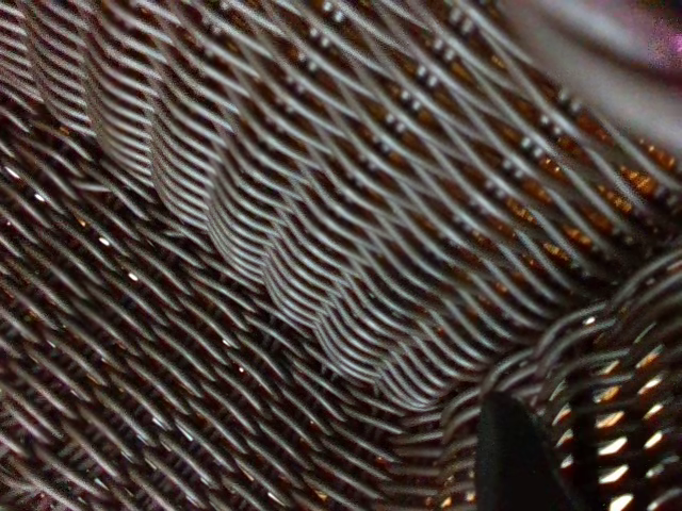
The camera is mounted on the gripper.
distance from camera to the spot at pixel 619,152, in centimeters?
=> 16 cm
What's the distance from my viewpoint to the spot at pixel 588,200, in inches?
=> 6 in
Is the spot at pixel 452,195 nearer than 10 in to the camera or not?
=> yes
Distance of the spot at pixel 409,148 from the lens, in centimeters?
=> 18 cm
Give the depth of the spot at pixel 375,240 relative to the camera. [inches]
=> 8 in
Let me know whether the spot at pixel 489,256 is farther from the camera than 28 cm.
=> no
